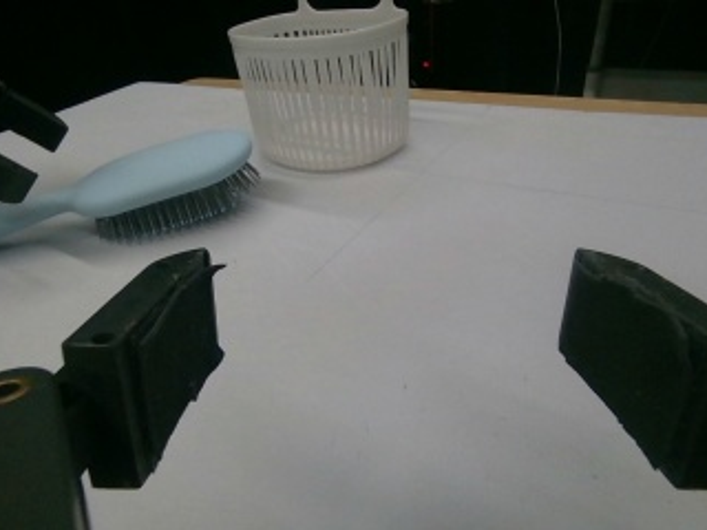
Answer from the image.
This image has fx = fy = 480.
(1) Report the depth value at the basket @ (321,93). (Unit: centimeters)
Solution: 31.3 centimeters
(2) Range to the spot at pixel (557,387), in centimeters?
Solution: 17.6 centimeters
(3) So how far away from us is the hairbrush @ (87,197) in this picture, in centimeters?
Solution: 28.1 centimeters
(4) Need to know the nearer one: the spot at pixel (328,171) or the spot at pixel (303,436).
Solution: the spot at pixel (303,436)
